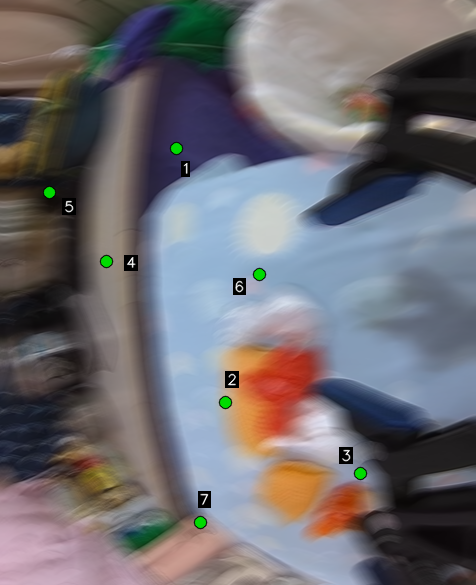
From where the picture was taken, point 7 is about 20 inches away.
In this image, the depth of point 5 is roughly 19 inches.
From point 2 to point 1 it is 20 inches.
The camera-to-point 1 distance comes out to 20 inches.
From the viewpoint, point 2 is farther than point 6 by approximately 2 inches.
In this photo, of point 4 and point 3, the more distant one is point 4.
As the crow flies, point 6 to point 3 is 9 inches.
